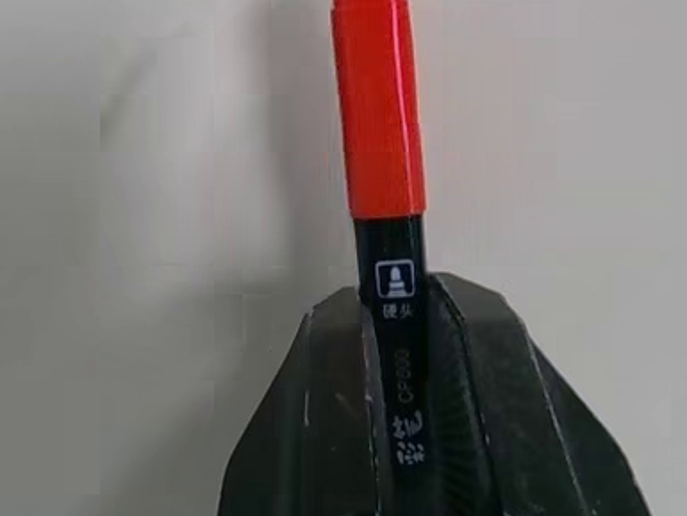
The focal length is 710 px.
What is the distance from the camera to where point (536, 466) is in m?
0.064

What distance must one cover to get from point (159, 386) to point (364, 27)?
0.218ft

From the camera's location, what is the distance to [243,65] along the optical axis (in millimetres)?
109

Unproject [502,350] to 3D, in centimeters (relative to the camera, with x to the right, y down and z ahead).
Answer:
(1.7, 1.0, 7.6)

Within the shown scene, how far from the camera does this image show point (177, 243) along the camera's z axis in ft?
0.374

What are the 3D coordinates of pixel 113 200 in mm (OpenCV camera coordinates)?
(-38, -9, 114)

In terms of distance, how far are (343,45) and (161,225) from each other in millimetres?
44

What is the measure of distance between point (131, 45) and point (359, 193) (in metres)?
0.048

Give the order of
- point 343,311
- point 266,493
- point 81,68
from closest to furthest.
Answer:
1. point 266,493
2. point 343,311
3. point 81,68

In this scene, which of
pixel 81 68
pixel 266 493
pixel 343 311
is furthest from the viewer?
pixel 81 68

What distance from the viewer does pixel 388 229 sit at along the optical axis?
3.68 inches

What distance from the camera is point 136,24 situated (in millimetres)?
111

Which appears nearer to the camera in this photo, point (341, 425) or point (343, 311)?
point (341, 425)

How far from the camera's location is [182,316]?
0.115 m

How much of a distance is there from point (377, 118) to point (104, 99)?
0.159 feet

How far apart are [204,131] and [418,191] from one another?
1.52 inches

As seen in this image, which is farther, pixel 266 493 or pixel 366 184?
pixel 366 184

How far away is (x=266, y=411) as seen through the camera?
7.4cm

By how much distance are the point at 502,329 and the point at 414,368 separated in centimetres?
1.7

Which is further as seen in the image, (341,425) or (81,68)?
(81,68)

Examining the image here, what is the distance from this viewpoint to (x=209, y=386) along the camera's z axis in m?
0.116

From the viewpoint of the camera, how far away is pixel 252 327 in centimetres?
11.4

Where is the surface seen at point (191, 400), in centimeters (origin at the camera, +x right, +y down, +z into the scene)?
(-2.5, 2.4, 11.6)
